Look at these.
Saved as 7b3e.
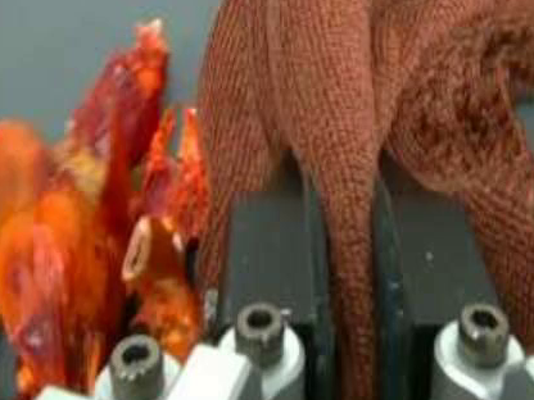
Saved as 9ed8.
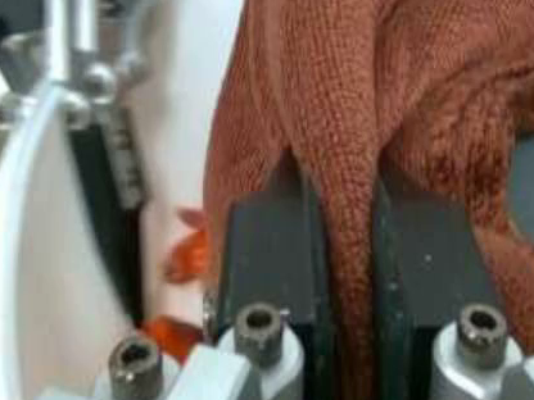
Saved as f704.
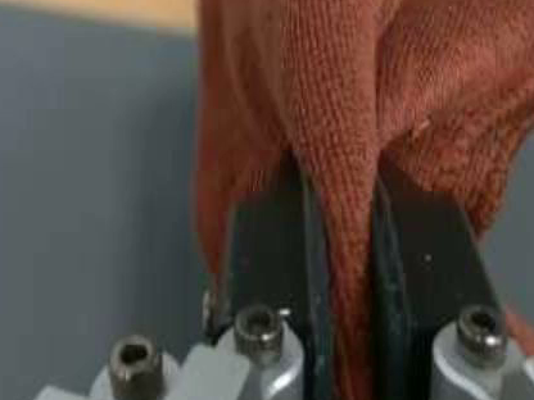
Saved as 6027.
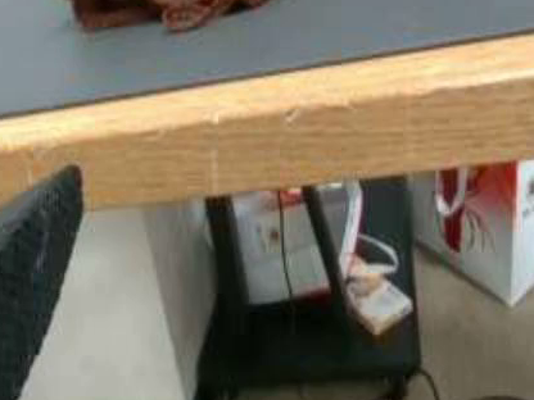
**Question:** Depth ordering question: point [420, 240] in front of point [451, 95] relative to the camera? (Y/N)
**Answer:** N

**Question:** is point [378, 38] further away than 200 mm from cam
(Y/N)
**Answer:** Y

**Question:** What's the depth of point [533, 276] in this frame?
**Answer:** 1405 mm

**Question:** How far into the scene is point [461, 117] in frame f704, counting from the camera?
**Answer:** 140 mm

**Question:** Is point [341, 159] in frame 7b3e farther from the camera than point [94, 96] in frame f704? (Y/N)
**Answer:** N

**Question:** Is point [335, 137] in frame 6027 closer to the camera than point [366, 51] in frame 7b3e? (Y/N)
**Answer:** N

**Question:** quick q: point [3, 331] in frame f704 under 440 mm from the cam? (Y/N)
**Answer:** Y

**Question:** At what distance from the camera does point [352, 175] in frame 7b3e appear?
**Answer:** 114 mm

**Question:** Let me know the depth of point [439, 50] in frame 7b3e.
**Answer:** 140 mm

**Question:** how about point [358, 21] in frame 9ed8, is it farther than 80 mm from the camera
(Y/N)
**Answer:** Y

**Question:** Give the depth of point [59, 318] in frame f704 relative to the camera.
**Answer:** 242 mm

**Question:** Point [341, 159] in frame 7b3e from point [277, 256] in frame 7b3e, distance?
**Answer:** 21 mm

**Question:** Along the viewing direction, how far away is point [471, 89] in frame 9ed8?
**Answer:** 142 mm

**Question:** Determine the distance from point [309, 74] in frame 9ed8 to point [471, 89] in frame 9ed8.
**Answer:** 45 mm

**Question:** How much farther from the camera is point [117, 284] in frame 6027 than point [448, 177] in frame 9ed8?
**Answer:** 1034 mm

